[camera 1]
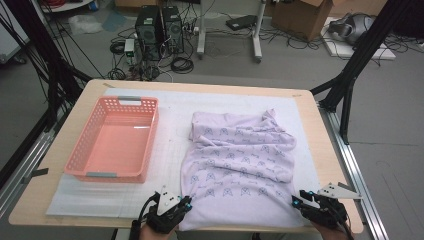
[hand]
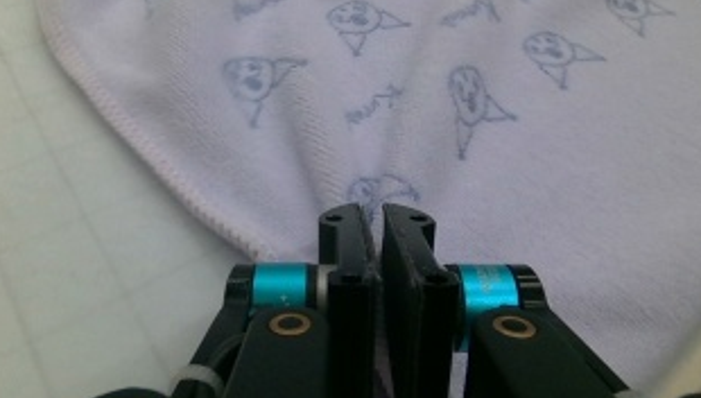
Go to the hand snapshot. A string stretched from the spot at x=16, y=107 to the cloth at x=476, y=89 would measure 13.7 centimeters.
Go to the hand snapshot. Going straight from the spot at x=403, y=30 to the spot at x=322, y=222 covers 10.7 centimeters.
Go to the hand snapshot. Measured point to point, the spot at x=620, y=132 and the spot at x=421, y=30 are 7.4 centimeters apart.
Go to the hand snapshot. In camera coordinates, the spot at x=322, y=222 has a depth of 9.5 centimeters.
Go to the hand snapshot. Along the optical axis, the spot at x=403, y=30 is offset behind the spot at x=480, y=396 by 10.9 centimeters.
